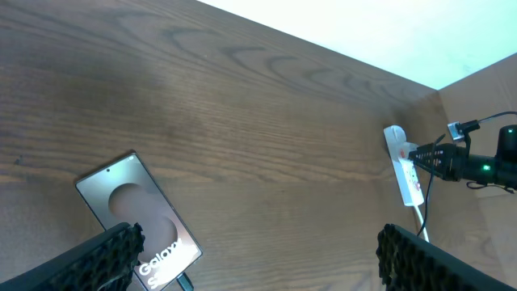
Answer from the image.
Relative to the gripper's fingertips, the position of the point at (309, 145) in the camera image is higher.
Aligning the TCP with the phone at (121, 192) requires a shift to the left.
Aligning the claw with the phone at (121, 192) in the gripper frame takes 17 centimetres to the left and 12 centimetres down.
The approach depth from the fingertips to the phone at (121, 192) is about 19 centimetres.
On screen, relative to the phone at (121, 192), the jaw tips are lower.
